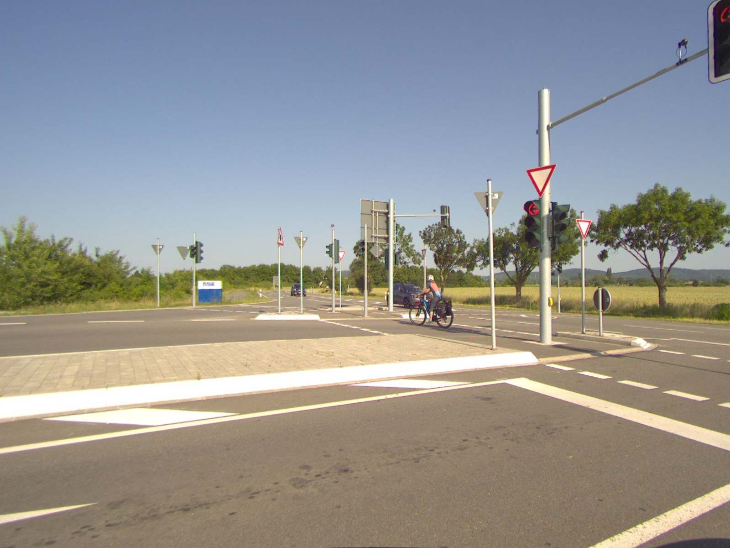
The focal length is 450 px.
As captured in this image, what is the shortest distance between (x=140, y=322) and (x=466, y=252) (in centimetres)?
4544

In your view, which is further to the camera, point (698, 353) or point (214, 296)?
point (214, 296)

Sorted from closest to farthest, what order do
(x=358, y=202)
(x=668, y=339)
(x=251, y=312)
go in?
(x=668, y=339), (x=251, y=312), (x=358, y=202)

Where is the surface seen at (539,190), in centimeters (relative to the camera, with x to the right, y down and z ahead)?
(432, -198, 1100)

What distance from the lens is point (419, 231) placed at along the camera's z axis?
5812cm

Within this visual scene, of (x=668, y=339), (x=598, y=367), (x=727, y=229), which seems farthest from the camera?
(x=727, y=229)

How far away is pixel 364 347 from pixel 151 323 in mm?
7614

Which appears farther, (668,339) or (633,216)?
(633,216)

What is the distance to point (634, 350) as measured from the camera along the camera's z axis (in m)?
9.37

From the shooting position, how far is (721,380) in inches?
259

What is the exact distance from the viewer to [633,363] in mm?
7807

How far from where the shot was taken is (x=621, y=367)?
7.51 metres

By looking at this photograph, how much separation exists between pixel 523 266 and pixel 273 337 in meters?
39.4

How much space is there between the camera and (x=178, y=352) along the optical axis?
745 cm

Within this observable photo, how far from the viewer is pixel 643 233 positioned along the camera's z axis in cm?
3678

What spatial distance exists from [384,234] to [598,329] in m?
13.6

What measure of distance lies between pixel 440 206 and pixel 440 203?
0.56 feet

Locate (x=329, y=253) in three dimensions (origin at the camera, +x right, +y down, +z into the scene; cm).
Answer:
(-175, -97, 2225)

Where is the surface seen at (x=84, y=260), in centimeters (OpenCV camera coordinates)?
(-2178, -98, 3570)

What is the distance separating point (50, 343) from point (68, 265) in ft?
94.3

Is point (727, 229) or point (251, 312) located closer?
point (251, 312)

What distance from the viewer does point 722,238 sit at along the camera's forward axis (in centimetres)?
3161

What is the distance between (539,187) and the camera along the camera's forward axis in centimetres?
1095
